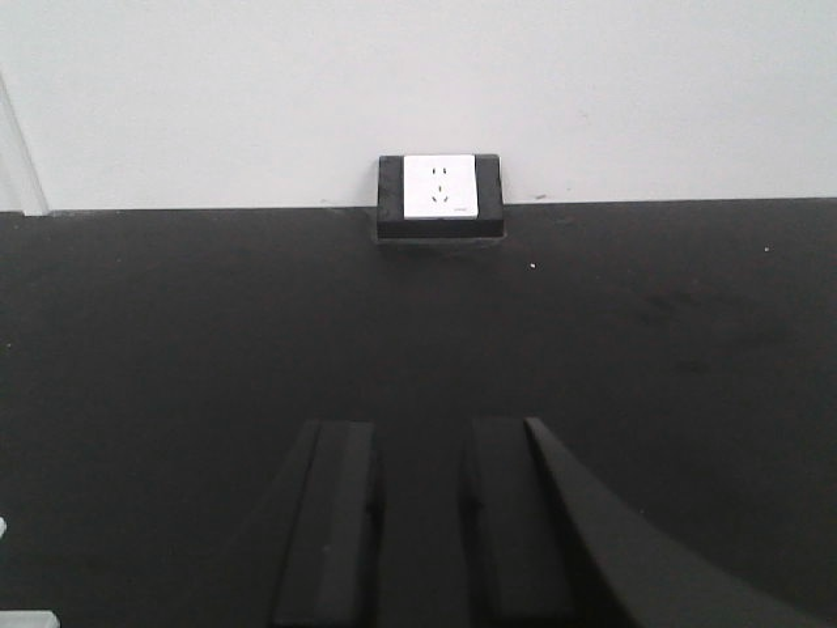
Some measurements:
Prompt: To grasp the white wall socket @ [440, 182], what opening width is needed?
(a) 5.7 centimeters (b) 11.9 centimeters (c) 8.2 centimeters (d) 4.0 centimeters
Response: c

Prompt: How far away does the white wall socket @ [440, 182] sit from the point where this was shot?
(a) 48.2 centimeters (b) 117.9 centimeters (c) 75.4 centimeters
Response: c

